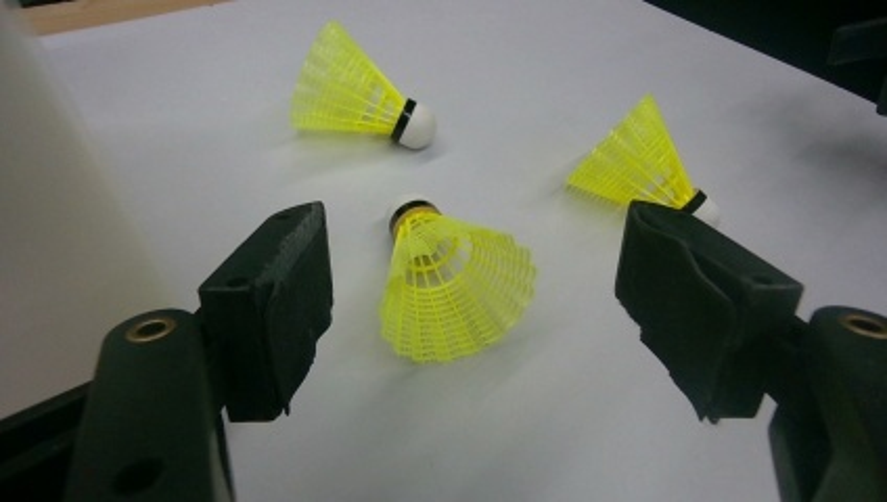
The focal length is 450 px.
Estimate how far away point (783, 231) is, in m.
0.28
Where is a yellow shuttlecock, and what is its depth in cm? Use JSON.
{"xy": [457, 298], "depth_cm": 20.8}
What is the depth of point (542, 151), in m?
0.30
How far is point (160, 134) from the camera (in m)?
0.26
